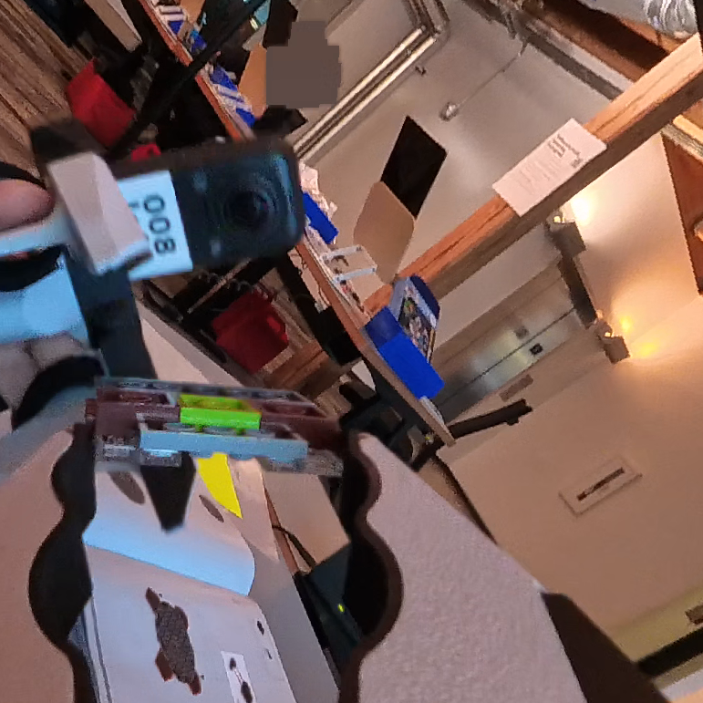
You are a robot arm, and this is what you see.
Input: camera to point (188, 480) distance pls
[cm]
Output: I'd say 19.0 cm.
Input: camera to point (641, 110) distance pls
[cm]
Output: I'd say 374.7 cm.
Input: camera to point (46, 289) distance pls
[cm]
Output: I'd say 22.1 cm.
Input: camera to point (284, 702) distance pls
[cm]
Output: I'd say 41.0 cm.
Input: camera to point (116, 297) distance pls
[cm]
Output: I'd say 24.5 cm.
